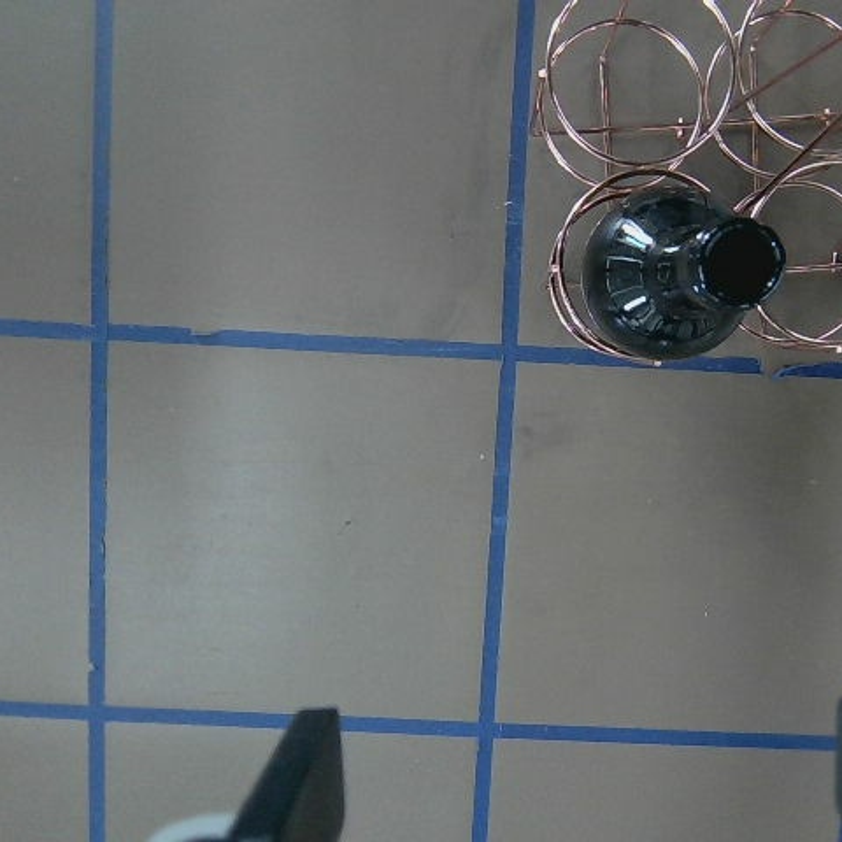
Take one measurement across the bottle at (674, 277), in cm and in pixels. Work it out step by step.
Real span ~ 6.8 cm
Edges: (633, 354), (715, 203)
Span in the image = sqrt((715 - 633)**2 + (354 - 203)**2) = 172 px
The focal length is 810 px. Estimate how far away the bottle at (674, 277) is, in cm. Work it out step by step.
Distance = focal length * real span / span in the image = 810 * 6.8 / 172 = 32.0 cm
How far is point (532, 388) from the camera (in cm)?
49.1
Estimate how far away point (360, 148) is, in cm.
47.5
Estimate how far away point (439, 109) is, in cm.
47.3
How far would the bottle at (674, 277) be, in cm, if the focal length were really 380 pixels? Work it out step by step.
Distance = focal length * real span / span in the image = 380 * 6.8 / 172 = 15.0 cm
